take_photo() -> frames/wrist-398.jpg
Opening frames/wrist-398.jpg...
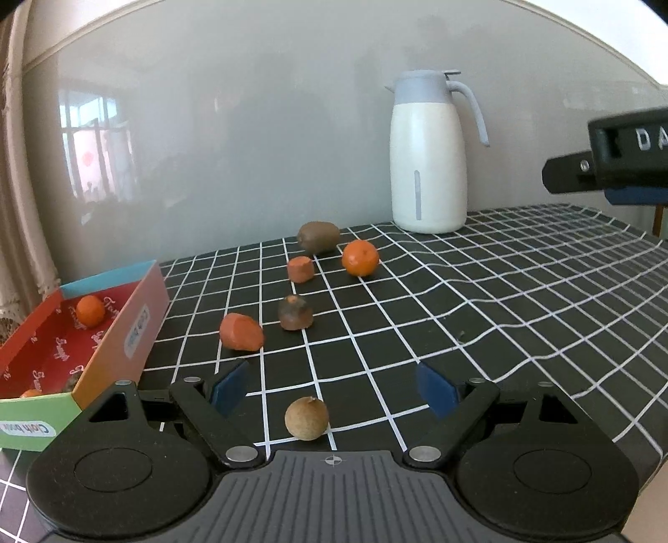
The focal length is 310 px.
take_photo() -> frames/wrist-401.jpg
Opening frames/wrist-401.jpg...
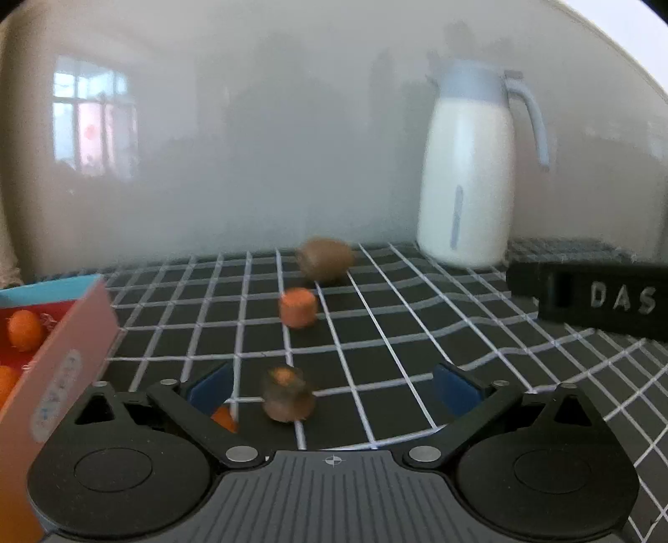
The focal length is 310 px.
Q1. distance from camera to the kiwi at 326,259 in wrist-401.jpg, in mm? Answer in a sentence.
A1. Its depth is about 316 mm.

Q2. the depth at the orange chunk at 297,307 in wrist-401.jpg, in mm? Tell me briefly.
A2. About 252 mm from the camera.

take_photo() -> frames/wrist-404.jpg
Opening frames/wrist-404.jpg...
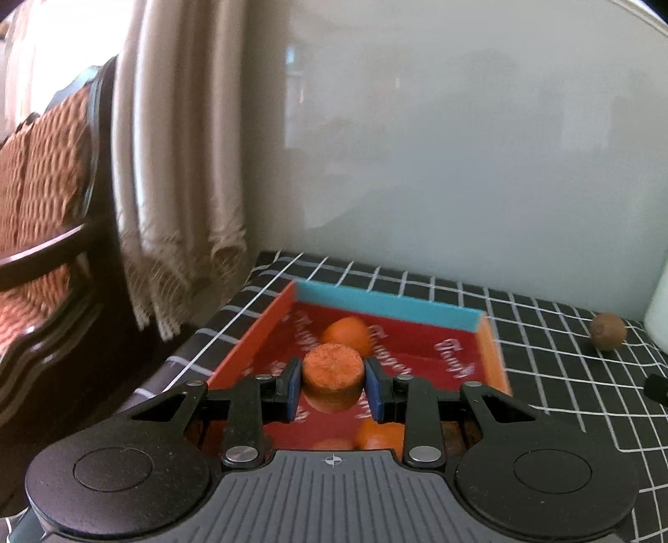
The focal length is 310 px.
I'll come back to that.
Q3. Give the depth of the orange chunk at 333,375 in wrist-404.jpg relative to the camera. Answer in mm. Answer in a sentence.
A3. The orange chunk at 333,375 in wrist-404.jpg sits about 128 mm away.

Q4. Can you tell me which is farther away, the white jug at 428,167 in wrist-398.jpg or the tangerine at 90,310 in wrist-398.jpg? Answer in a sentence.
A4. The white jug is deeper.

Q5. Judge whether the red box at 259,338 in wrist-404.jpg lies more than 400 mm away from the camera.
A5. No.

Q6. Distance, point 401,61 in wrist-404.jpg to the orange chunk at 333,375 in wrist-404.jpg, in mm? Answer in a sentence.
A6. They're about 418 mm apart.

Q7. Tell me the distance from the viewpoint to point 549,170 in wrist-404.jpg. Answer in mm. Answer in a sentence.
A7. Point 549,170 in wrist-404.jpg sits about 333 mm away.

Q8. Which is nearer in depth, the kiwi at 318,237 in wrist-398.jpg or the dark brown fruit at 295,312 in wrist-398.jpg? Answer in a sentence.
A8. The dark brown fruit is nearer the lens.

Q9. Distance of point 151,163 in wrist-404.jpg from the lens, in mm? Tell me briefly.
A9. Roughly 350 mm from the viewpoint.

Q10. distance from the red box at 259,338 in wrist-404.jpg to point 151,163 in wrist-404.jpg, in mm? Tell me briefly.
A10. Approximately 318 mm.

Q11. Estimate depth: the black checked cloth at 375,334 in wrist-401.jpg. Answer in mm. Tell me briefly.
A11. 252 mm.

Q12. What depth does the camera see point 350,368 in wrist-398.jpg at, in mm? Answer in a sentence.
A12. It's about 229 mm away.

